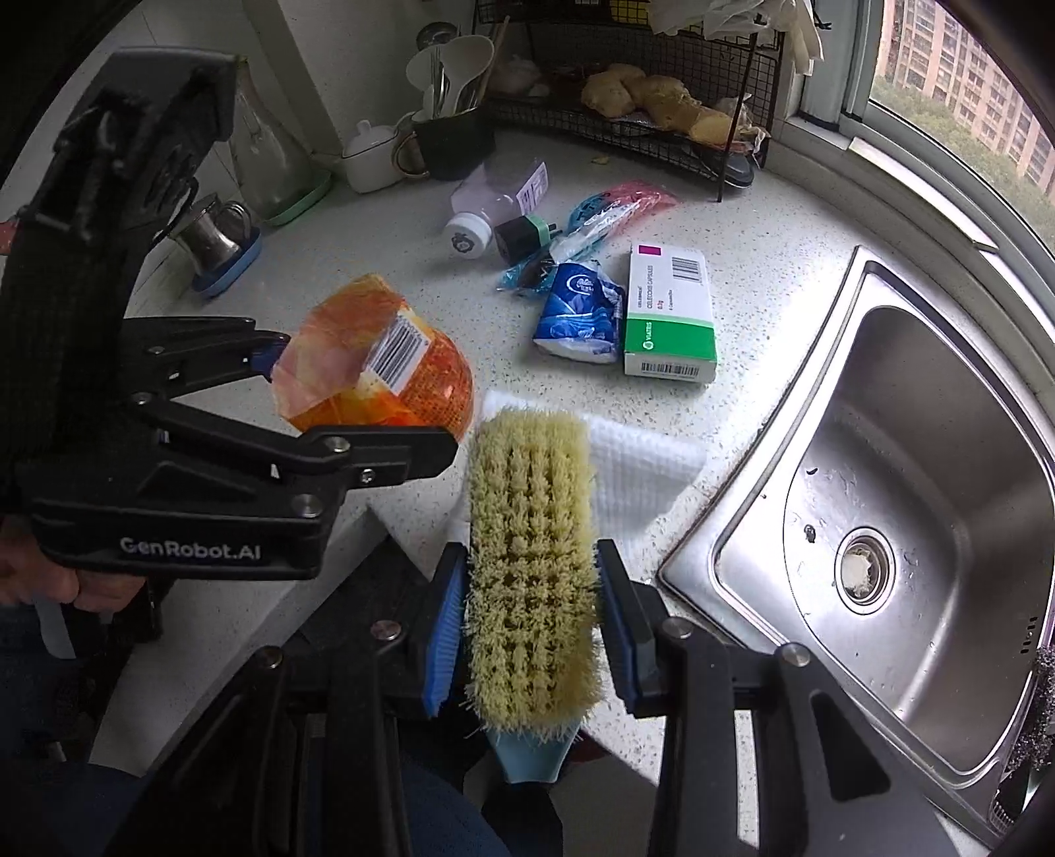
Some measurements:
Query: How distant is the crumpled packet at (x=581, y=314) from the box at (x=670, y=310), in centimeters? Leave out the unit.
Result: 5.7
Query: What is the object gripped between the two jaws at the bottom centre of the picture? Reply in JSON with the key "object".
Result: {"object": "scrubbing brush"}
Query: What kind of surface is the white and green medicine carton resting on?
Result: A pale speckled countertop
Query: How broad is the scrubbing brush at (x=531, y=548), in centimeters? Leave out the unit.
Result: 3.2
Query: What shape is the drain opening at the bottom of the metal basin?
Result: The drain opening is round.
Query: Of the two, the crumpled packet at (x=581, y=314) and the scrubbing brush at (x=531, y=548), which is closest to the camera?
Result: scrubbing brush
